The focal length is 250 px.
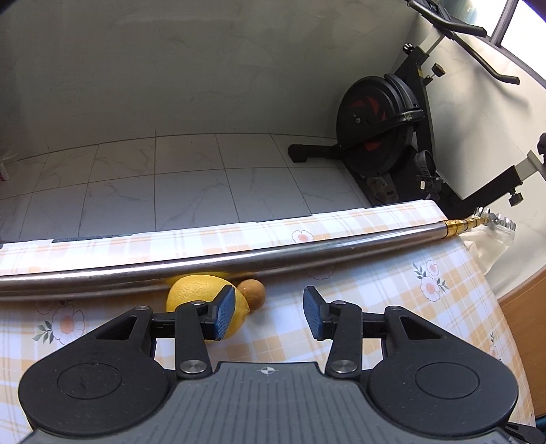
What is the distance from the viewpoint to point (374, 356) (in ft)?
0.728

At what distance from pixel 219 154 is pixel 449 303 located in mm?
1068

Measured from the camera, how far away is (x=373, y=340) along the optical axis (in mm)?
233

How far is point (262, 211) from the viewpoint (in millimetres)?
983

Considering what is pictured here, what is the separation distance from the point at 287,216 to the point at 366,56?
3.081ft

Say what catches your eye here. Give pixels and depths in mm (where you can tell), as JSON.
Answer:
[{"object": "small round brown fruit", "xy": [253, 293], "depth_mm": 218}, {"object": "long steel pole", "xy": [239, 259], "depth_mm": 230}, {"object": "exercise bike", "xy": [379, 126], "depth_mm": 923}, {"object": "yellow lemon", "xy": [191, 295]}]

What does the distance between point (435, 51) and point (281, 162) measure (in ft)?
3.273

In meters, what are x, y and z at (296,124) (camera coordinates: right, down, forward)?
(0.150, -0.576, 1.301)

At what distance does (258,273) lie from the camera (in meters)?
0.238

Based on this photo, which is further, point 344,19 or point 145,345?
point 344,19

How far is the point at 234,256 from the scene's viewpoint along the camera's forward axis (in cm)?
23.0

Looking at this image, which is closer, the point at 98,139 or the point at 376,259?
the point at 376,259

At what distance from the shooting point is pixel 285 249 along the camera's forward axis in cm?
24.9

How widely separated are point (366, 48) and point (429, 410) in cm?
141.2

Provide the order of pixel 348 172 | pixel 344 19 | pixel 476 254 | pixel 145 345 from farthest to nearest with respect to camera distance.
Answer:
pixel 348 172
pixel 344 19
pixel 476 254
pixel 145 345

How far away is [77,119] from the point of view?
84.6 centimetres

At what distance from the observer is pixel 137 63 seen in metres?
0.779

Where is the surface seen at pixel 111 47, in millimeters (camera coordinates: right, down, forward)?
(-626, -730, 669)
